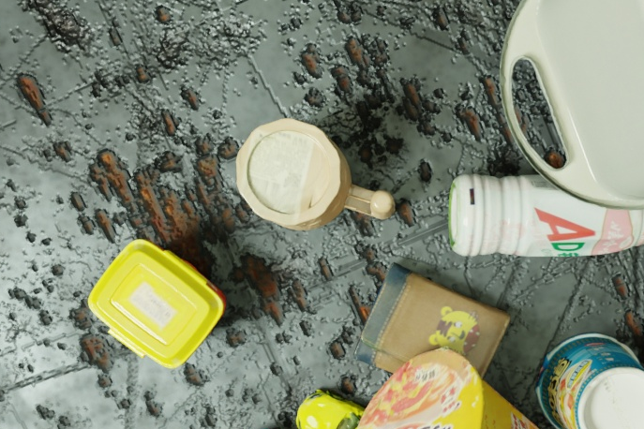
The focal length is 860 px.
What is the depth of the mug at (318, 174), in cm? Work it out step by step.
Edge pixels: (241, 195), (393, 196)
True span: about 12.1 cm
Span in the image = sqrt((393 - 241)^2 + (196 - 195)^2) = 152 px
Depth = focal length * true span / span in the image = 860 * 12.1 / 152 = 68.5 cm
